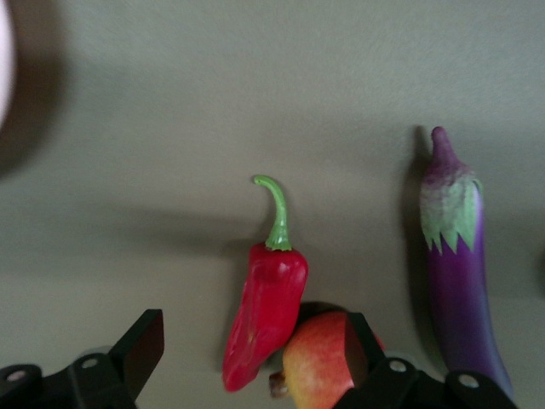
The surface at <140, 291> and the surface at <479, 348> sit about 10 in from each other.
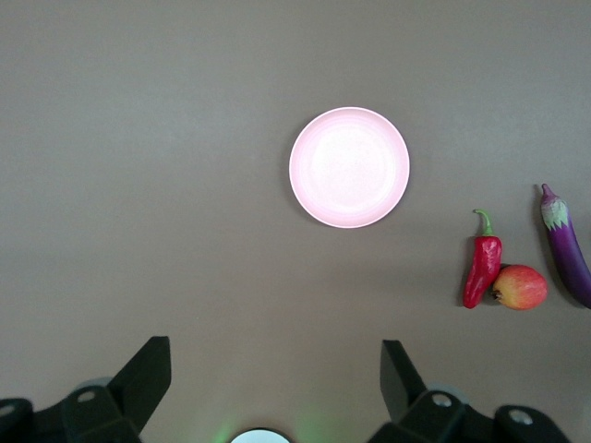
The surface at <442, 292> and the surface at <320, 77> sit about 17 in from each other.
